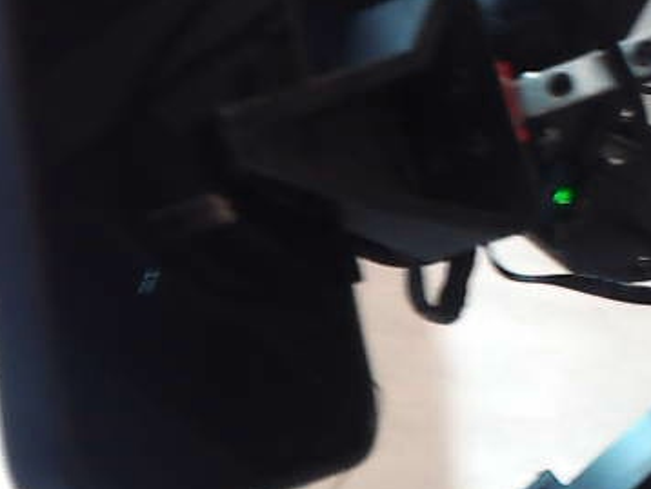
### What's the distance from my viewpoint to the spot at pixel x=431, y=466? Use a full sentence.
The spot at pixel x=431, y=466 lies at roughly 1896 millimetres from the camera.

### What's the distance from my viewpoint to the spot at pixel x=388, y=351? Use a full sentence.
The spot at pixel x=388, y=351 lies at roughly 2316 millimetres from the camera.

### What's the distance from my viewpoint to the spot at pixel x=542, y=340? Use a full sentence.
The spot at pixel x=542, y=340 lies at roughly 2496 millimetres from the camera.

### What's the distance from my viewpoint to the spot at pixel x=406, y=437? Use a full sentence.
The spot at pixel x=406, y=437 lies at roughly 1985 millimetres from the camera.

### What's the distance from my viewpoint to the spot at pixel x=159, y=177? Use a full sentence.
The spot at pixel x=159, y=177 lies at roughly 121 millimetres from the camera.

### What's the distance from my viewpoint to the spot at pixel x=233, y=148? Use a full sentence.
The spot at pixel x=233, y=148 lies at roughly 131 millimetres from the camera.

